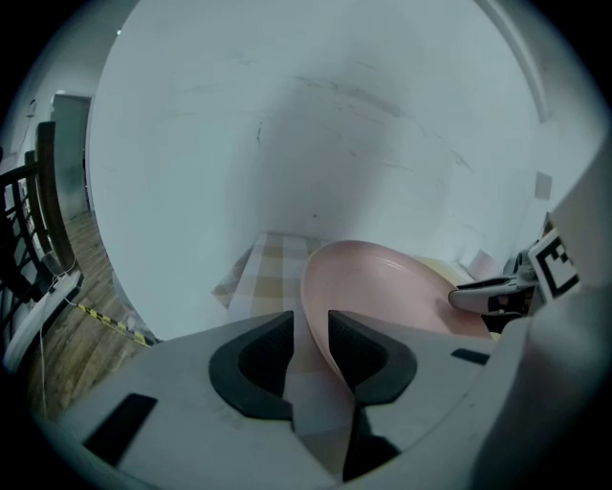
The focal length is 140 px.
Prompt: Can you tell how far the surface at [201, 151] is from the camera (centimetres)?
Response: 18.8 centimetres

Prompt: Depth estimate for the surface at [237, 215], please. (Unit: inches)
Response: 9.8 inches

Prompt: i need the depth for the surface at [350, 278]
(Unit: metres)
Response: 0.158 metres

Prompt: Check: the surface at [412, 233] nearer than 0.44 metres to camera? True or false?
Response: true

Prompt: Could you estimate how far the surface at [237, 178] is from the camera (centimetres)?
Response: 22.0 centimetres

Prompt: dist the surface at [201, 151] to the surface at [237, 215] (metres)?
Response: 0.133 metres

